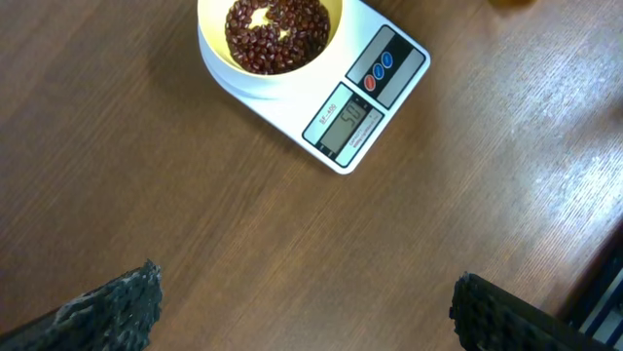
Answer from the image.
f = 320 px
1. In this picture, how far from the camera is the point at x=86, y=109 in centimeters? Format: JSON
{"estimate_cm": 34.2}
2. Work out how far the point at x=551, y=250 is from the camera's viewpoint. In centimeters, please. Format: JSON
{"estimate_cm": 31.7}
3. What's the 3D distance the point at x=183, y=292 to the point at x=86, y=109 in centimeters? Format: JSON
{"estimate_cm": 22.5}
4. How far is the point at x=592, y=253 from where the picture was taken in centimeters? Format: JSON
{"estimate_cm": 31.6}
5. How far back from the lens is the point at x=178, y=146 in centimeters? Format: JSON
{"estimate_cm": 33.6}
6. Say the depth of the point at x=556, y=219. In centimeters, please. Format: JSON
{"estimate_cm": 31.9}
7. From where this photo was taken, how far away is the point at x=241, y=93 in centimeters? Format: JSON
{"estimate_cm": 30.7}
